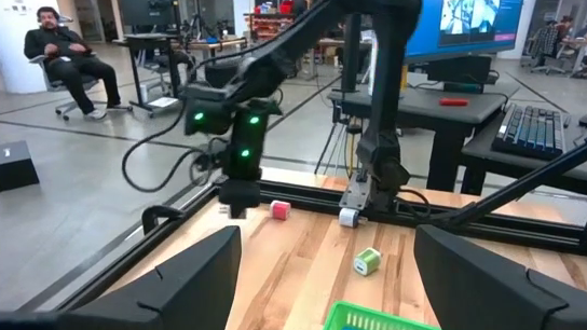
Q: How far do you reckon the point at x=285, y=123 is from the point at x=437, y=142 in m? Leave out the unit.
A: 3.45
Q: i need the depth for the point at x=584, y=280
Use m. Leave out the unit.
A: 0.53
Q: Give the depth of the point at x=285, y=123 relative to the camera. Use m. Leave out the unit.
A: 4.32
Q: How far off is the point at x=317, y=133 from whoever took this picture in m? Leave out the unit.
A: 3.94
